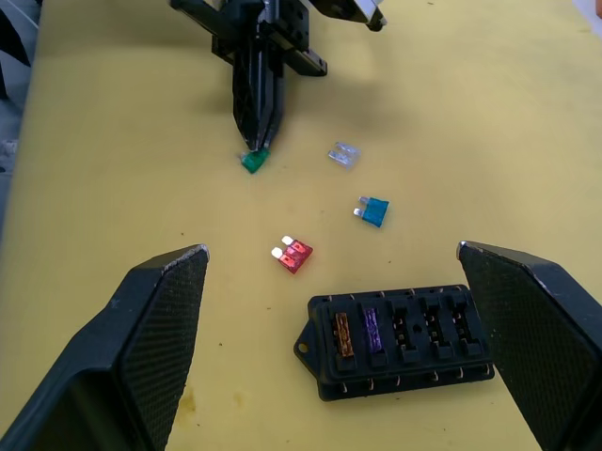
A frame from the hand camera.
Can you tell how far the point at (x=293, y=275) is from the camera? I'd estimate 21.0 centimeters.
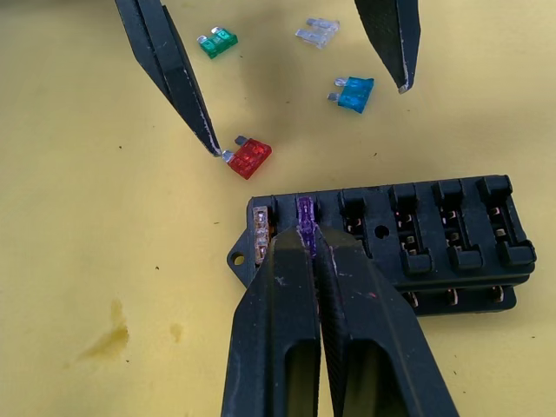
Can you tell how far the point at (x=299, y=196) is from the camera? I'd estimate 12.5 centimeters.
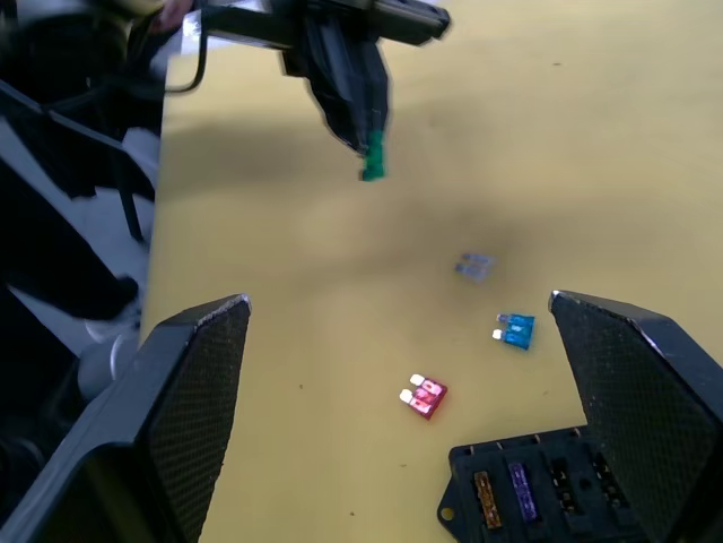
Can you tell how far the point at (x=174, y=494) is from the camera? I'd estimate 6.2 centimeters.
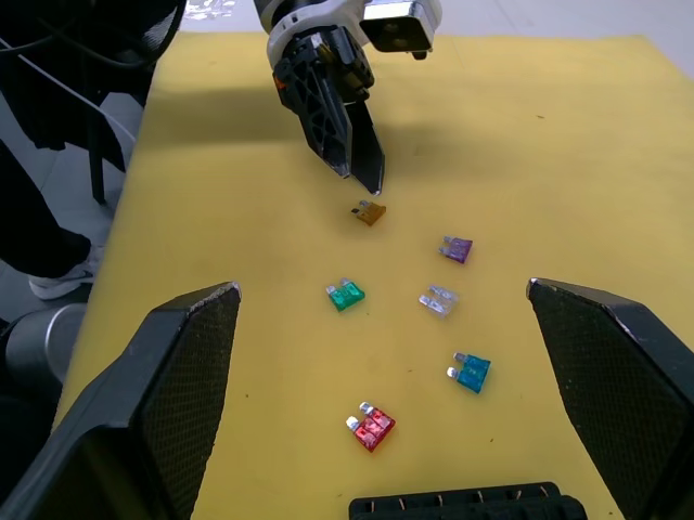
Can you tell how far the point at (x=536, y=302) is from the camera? I'd estimate 10.1 centimeters.
